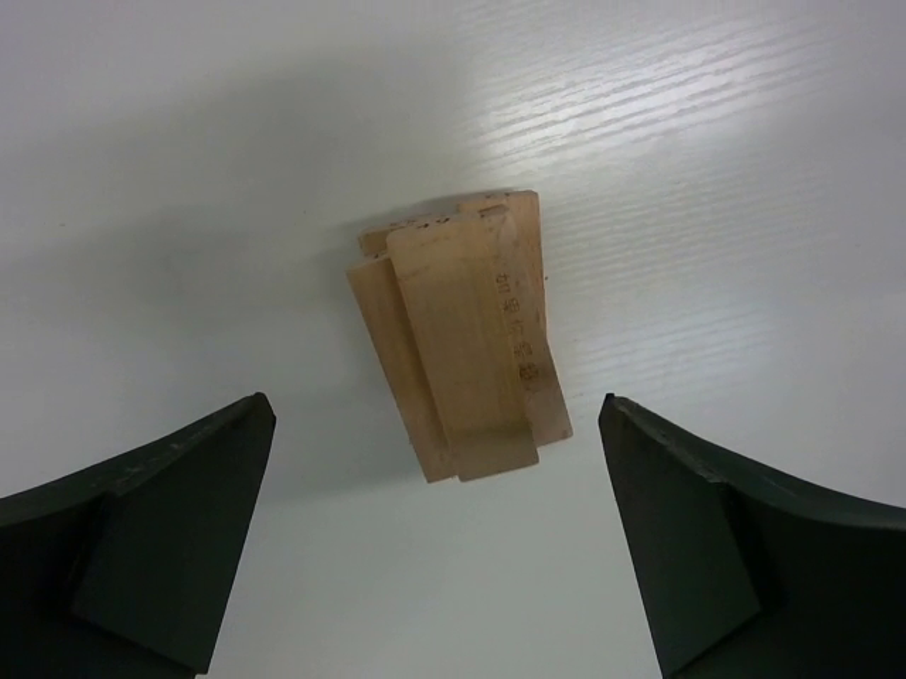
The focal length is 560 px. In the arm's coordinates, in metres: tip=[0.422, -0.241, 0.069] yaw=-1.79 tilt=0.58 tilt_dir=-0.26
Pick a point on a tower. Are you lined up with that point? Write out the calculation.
Tower: pixel (460, 340)
Where the gripper would land: (433, 387)
Gap right in the image: about 0.008 m
Gap up in the image: about 0.014 m
Image right, in the arm's axes = (cos(yaw), sin(yaw)) = (cos(-1.79), sin(-1.79)) = (-0.217, -0.976)
Image up, in the arm's axes = (-sin(yaw), cos(yaw)) = (0.976, -0.217)
Move = gap right * image right + gap up * image up = 0.008 * (-0.217, -0.976) + 0.014 * (0.976, -0.217) = (0.012, -0.011) m
Goal = tip + move = (0.422, -0.241) + (0.012, -0.011) = (0.434, -0.252) m
Distance to move = sqrt(0.012^2 + (-0.011)^2) = 0.016 m
Lined up (within 0.02 m)? 0.016 < 0.02, so yes
